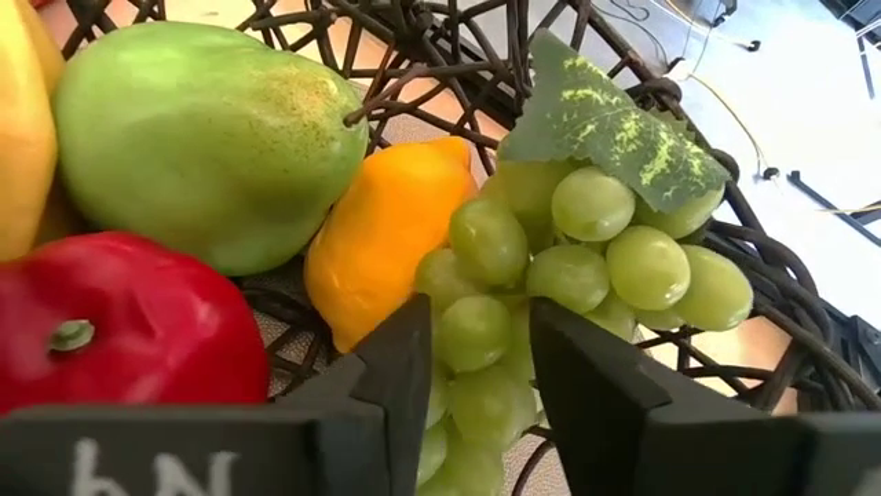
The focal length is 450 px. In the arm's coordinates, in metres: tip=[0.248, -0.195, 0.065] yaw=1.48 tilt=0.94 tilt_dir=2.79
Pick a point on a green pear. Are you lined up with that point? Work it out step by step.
Green pear: at (207, 138)
Going straight down, the gripper lands at: (482, 323)
Offset right in the picture ≈ -0.071 m
Offset up in the picture ≈ 0.037 m
Picture right, in the arm's axes = (cos(yaw), sin(yaw)) = (cos(1.48), sin(1.48)) = (0.091, 0.996)
Picture up, in the arm's axes = (-sin(yaw), cos(yaw)) = (-0.996, 0.091)
Move = offset right · picture right + offset up · picture up = -0.071 · (0.091, 0.996) + 0.037 · (-0.996, 0.091) = (-0.043, -0.067) m
Goal = tip + move = (0.248, -0.195) + (-0.043, -0.067) = (0.205, -0.262) m
Distance to move = √((-0.043)² + (-0.067)²) = 0.080 m
Lined up (within 0.02 m)? 0.080 ≥ 0.02, so no
